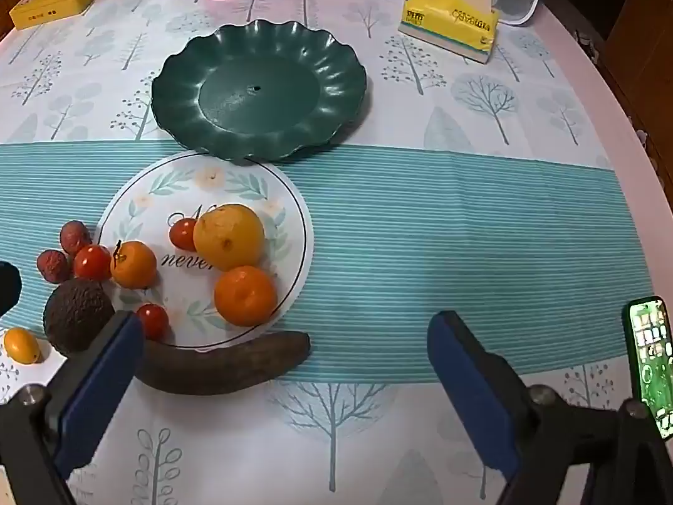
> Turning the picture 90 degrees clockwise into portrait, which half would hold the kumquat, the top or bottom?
top
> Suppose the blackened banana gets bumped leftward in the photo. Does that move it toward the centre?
no
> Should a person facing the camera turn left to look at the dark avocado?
no
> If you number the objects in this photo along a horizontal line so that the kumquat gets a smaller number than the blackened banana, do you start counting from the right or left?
left
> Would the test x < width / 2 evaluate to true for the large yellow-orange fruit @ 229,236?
yes
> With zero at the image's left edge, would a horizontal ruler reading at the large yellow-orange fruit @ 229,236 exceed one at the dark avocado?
yes
